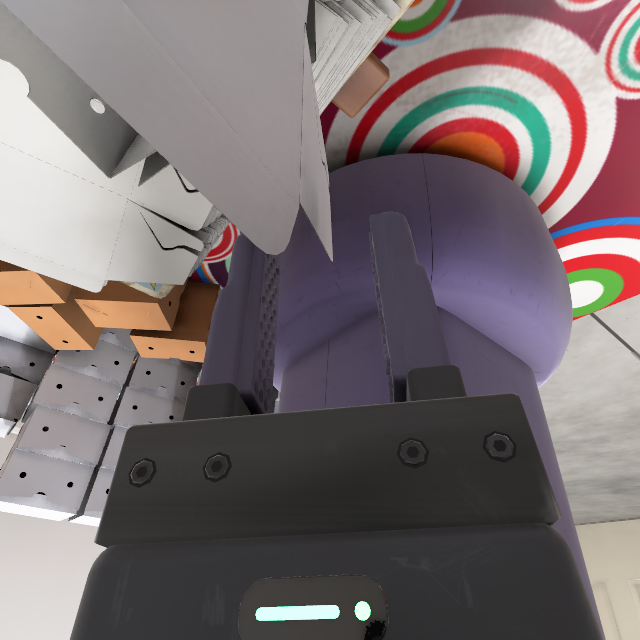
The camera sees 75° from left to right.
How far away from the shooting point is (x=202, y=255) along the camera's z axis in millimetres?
382

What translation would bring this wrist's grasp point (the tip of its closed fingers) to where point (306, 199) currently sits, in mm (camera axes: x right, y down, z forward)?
(-4, -6, -24)

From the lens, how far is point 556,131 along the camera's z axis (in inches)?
18.90

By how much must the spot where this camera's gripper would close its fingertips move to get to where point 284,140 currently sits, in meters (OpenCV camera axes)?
(-0.009, -0.018, -0.032)

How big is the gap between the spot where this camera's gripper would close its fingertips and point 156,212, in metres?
0.257

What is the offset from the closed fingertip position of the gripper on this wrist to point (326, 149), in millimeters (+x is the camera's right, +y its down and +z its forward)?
(7, -186, 388)

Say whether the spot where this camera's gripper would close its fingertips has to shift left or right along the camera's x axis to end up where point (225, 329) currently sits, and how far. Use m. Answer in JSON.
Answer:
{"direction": "left", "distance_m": 0.023}

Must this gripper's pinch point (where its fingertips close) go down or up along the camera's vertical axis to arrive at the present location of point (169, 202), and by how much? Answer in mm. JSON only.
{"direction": "up", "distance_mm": 69}

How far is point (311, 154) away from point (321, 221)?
0.021 metres

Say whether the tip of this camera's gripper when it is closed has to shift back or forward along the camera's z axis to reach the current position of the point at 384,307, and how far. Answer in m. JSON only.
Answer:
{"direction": "back", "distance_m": 0.031}

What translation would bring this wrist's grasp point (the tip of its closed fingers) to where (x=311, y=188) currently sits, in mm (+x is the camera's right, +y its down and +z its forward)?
(-3, -14, -9)

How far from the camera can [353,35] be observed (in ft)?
0.772

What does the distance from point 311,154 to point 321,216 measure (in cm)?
2.1

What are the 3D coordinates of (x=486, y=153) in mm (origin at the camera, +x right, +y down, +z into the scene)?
(202, -202, 507)

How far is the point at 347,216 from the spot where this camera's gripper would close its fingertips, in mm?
340

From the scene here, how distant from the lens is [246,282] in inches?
4.30

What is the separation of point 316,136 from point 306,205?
0.233 feet

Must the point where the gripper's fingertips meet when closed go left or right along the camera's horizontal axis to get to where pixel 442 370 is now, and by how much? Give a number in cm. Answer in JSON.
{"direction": "right", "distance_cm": 2.4}

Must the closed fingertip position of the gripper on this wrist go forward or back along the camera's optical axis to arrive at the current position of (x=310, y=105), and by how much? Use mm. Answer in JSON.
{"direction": "forward", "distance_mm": 19}

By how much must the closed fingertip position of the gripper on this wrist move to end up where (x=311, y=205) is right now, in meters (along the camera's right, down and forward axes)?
(-0.003, -0.008, -0.014)
